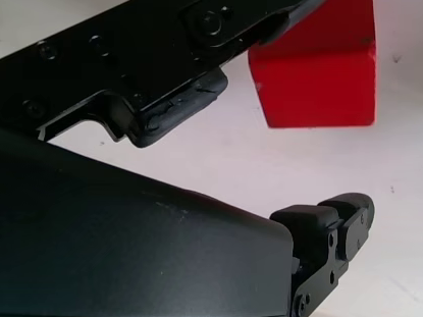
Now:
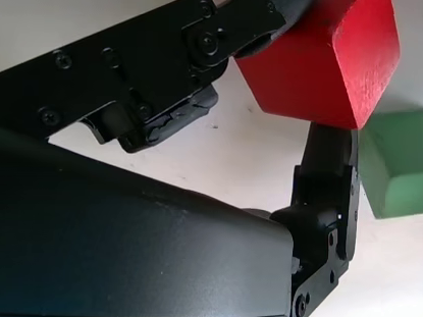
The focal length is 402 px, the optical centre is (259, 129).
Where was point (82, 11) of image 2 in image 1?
out of view
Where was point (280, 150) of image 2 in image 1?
[422, 109]
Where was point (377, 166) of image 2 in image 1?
out of view
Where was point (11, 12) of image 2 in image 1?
out of view
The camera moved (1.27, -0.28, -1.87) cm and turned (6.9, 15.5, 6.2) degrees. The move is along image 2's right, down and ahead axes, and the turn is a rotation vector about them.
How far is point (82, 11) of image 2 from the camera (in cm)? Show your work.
Match in image 1: out of view, so can't triangulate
Depth by eye ≈ 16.5 cm
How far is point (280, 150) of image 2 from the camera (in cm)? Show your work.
Match in image 1: (422, 109)
Lens distortion: small
With the camera's turn undone = (422, 109) rotated by (-6.9, -15.5, -6.2) degrees = (305, 147)
Parallax in x = 305 - 280 = 25 px
Pixels from centre = 305 - 259 = 46 px
Depth = (focal length × move right - pixels from centre × move ahead) / parallax = (402 × 1.27 - 46 × (-1.87)) / 25 = (510.54 - (-86.02)) / 25 = 596.56 / 25 = 23.9 cm
